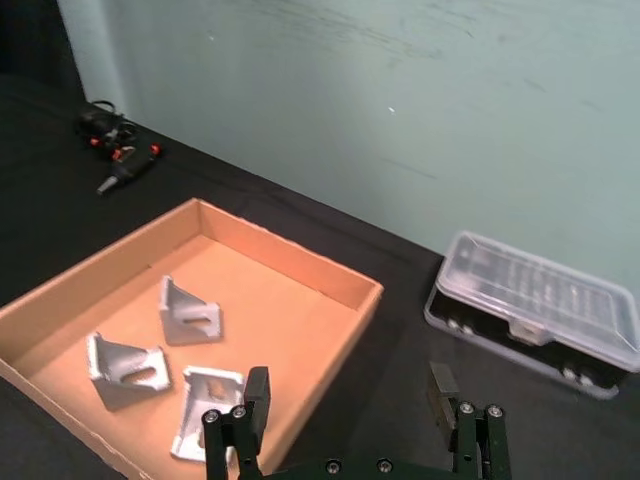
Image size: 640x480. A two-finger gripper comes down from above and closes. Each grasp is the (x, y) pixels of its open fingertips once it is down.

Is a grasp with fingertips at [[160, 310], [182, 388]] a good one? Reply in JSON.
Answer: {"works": false, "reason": "slips"}

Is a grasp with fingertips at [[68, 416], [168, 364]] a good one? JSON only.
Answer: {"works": true}

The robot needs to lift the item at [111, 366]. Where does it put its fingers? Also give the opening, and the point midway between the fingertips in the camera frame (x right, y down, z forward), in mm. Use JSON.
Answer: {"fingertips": [[123, 334], [126, 419]], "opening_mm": 66, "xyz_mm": [-128, 88, 258]}

